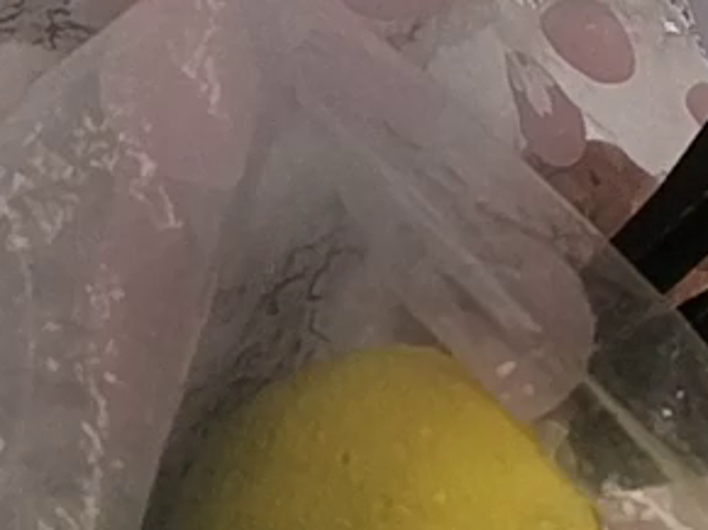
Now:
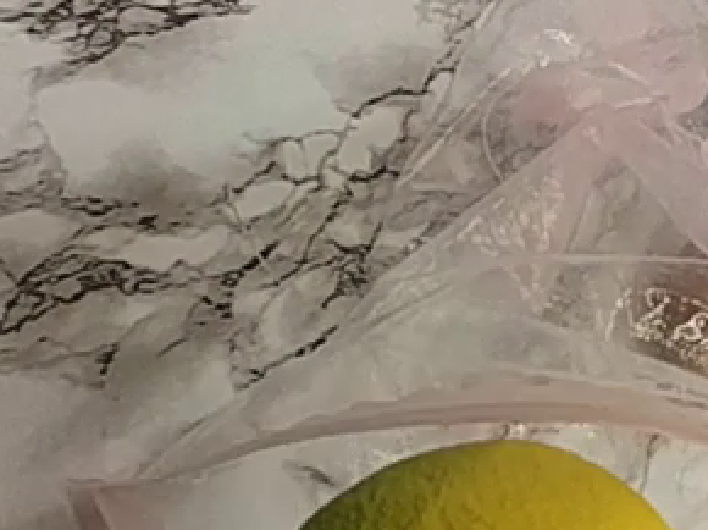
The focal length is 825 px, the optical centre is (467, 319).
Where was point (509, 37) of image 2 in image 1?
out of view
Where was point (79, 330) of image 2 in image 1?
out of view
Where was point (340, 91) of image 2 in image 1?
out of view
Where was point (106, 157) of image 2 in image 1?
out of view
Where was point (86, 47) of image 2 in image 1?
out of view
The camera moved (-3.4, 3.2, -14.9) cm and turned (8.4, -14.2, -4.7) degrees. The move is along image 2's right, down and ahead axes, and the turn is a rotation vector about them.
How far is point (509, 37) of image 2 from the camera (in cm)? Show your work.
In image 1: out of view, so can't triangulate
Depth by eye ~ 31.4 cm
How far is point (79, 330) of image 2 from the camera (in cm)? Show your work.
In image 1: out of view, so can't triangulate
Depth by eye ~ 17.3 cm
